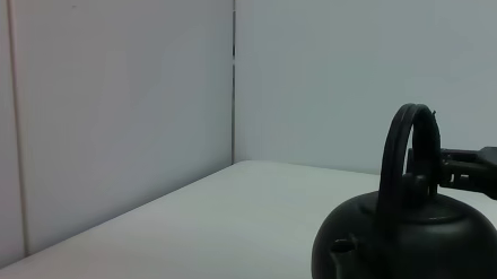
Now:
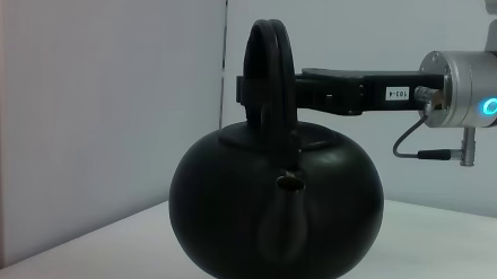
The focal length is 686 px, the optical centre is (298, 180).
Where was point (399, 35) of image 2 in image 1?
[406, 16]
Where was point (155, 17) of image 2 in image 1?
[165, 7]
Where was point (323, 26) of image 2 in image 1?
[331, 10]
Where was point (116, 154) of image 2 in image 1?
[133, 143]
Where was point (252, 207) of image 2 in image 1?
moved
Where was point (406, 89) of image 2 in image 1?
moved
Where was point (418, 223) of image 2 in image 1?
hidden
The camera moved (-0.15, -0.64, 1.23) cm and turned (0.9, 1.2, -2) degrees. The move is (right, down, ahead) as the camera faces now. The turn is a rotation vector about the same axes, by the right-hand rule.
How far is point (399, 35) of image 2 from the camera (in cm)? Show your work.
In image 1: (406, 16)
Lens distortion: small
With the camera's turn undone = (406, 16) rotated by (-0.9, -1.2, 2) degrees = (396, 31)
Disparity in y = 31 − 35 = -4 px, too small to triangulate
Estimated depth ≈ 84.4 cm
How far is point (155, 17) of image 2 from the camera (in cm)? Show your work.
In image 1: (165, 7)
Lens distortion: small
With the camera's turn undone = (165, 7) rotated by (-0.9, -1.2, 2) degrees = (157, 13)
Disparity in y = 13 − 17 = -4 px, too small to triangulate
Estimated depth ≈ 75.0 cm
